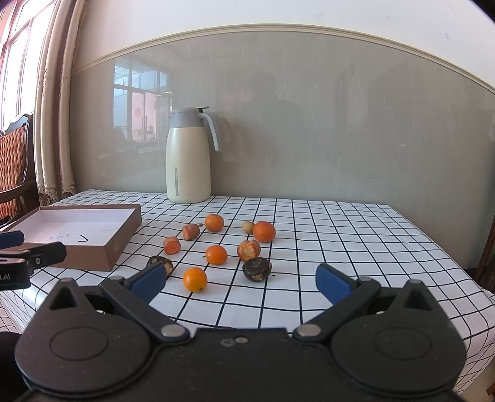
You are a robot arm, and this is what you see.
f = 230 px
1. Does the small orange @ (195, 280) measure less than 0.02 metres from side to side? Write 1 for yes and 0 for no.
0
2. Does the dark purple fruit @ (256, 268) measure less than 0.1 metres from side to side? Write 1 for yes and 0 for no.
1
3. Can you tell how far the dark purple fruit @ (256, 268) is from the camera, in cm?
31.2 centimetres
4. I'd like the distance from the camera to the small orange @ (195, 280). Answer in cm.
28.4 centimetres
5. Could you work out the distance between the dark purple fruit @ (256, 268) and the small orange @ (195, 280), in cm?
8.6 centimetres
